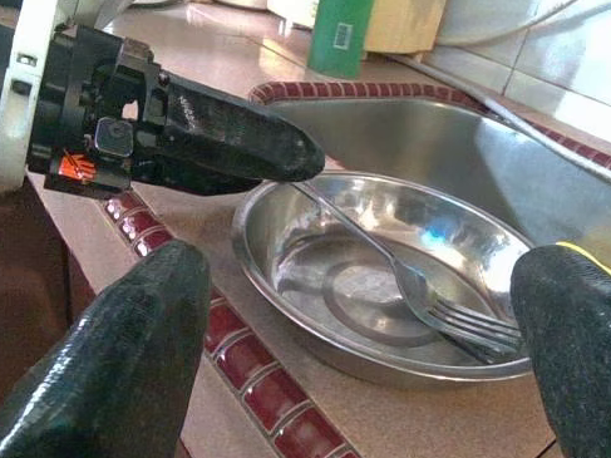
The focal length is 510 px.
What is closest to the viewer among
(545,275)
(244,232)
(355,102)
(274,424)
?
(545,275)

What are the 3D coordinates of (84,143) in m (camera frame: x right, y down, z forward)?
(-0.078, -0.030, 0.183)

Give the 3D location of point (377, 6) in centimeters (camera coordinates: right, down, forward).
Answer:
(8.8, -26.9, 61.3)

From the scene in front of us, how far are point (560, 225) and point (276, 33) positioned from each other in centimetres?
46.9

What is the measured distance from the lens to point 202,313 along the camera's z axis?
0.095 meters

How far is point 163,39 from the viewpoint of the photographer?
58.9 centimetres

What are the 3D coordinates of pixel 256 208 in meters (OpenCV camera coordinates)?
(-0.022, -0.009, 0.230)

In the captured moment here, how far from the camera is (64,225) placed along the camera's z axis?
33.4 centimetres

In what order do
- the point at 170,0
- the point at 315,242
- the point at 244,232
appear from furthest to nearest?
the point at 170,0
the point at 315,242
the point at 244,232

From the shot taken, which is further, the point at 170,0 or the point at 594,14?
the point at 170,0

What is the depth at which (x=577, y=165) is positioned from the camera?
1.768 feet

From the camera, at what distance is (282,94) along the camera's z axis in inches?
19.98

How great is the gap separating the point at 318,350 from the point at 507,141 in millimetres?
502

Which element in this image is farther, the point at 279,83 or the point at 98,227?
the point at 279,83

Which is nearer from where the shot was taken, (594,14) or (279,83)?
(279,83)

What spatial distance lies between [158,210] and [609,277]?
0.749 feet

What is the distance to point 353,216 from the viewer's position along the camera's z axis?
0.276 meters

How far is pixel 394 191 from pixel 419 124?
0.391 meters

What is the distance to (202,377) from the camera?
20.3 centimetres

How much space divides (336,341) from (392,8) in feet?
1.870

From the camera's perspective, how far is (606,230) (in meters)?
0.528

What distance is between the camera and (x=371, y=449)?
0.542ft

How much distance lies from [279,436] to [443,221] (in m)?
0.156
